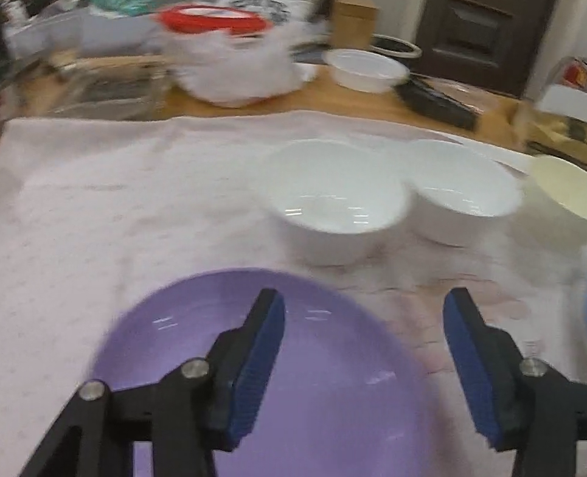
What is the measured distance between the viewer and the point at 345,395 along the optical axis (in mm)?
217

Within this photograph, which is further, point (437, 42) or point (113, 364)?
point (437, 42)

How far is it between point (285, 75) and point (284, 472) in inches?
17.21

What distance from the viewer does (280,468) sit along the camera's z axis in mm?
182

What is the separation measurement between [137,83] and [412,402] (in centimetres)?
48.4

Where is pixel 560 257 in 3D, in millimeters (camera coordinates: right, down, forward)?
(276, 27, 318)

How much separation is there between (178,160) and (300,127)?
155mm

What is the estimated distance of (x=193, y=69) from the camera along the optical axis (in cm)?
43.6

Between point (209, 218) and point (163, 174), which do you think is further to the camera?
point (163, 174)

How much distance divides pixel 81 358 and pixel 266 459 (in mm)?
137

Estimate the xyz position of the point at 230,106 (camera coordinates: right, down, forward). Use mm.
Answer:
(-89, -172, 470)

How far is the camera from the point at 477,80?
1939 millimetres

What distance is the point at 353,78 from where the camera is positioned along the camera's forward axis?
54.6cm

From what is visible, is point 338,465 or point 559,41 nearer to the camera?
point 338,465

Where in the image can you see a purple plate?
(269,403)

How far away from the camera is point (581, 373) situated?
8.65 inches

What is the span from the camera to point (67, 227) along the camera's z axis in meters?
0.297

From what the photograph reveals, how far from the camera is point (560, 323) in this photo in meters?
0.258
